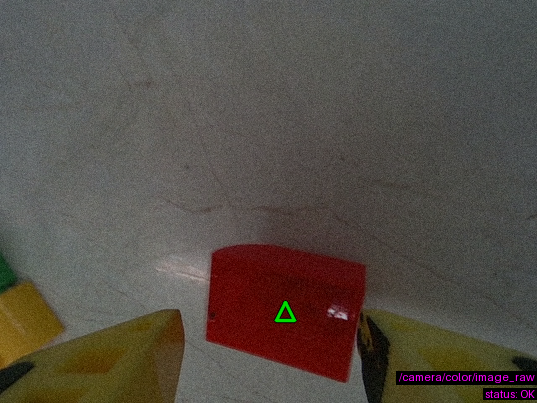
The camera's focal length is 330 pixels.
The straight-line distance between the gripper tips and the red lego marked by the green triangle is 1.0 cm.
